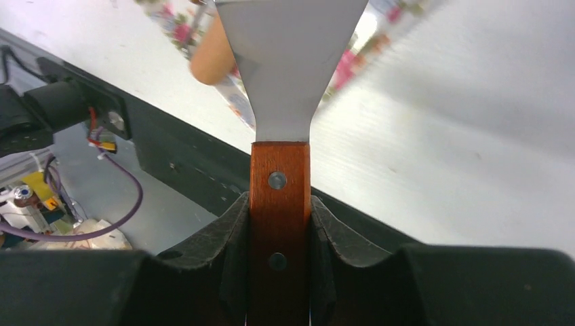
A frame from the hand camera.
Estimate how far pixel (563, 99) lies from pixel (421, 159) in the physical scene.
8.2 centimeters.
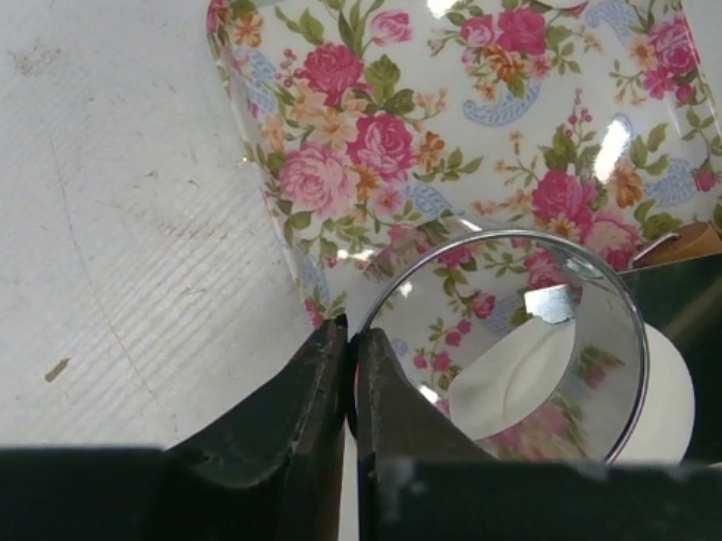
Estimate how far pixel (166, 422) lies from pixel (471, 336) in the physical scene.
13.9 centimeters.
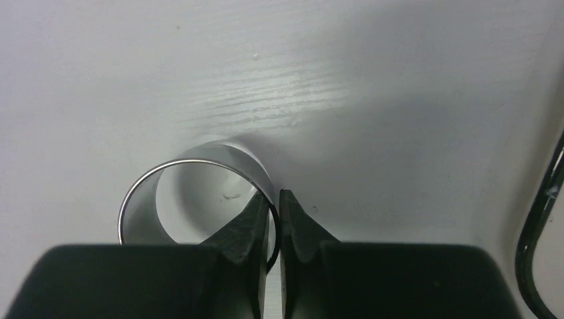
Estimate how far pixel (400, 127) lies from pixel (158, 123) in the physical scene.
12.6 centimeters.
